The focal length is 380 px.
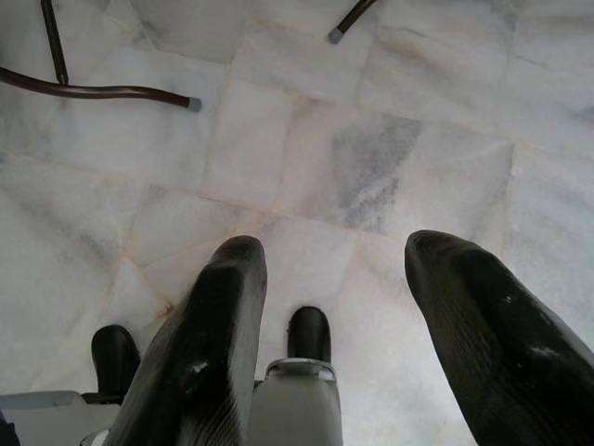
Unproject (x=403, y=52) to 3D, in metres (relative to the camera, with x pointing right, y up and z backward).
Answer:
(0.220, 0.357, -0.790)

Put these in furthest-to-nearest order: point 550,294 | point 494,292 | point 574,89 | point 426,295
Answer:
point 574,89
point 550,294
point 426,295
point 494,292

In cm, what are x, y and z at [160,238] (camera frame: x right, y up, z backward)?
(-26.1, -3.2, -70.2)

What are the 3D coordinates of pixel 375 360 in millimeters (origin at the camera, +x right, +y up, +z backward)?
(130, -238, -642)

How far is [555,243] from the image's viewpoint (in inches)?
27.20

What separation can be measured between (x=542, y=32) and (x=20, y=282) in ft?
3.861

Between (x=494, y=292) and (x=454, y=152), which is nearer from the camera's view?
(x=494, y=292)

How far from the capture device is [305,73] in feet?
2.563

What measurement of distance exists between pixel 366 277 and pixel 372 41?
0.502 meters

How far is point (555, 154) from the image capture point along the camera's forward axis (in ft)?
2.393

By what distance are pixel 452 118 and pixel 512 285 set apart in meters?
0.765

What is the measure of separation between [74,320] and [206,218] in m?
0.295

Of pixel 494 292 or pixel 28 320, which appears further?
pixel 28 320

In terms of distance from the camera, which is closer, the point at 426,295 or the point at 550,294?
the point at 426,295

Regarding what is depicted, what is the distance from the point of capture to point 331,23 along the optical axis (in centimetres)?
81.3

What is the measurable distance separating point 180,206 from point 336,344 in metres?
0.384

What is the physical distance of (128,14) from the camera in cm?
85.9

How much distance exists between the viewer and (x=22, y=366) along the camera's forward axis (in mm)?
655

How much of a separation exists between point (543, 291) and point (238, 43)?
77.9 cm

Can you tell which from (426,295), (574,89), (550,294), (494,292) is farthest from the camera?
(574,89)

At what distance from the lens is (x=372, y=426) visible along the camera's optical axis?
61.9cm

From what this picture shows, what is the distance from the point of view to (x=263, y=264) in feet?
0.321

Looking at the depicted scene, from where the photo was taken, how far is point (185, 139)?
0.750 metres
